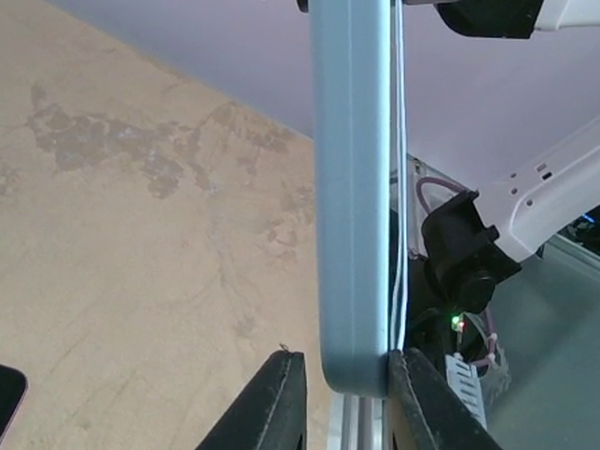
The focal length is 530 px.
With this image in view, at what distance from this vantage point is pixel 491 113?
74.4 centimetres

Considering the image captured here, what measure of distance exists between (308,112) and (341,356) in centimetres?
69.2

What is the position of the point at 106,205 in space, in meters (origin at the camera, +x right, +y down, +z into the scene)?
(-0.168, -0.018, 0.471)

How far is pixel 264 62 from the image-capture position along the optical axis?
2.353 ft

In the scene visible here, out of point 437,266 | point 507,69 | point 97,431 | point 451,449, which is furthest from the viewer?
point 507,69

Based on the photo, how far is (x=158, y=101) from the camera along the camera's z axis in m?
0.604

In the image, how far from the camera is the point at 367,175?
0.081 m

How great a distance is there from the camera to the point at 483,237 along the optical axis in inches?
17.40

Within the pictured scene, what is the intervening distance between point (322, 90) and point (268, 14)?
64.7 centimetres

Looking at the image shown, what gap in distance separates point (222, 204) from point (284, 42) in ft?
0.907

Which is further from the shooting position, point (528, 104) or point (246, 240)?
point (528, 104)

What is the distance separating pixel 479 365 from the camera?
1.847 feet

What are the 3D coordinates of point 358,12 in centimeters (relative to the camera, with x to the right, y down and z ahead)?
(0.8, -3.1, 7.4)

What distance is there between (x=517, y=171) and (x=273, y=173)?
28.0 centimetres

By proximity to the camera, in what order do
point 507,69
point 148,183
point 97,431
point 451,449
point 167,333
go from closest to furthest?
point 451,449
point 97,431
point 167,333
point 148,183
point 507,69

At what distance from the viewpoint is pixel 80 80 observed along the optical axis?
564 millimetres

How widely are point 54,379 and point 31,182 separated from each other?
0.175m

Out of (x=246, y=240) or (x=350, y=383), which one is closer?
(x=350, y=383)

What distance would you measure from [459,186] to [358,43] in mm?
773

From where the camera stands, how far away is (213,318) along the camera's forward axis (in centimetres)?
44.6

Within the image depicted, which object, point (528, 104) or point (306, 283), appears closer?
point (306, 283)

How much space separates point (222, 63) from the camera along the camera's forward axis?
2.376 ft

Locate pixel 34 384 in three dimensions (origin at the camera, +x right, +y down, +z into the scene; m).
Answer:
(-0.168, 0.100, 0.350)
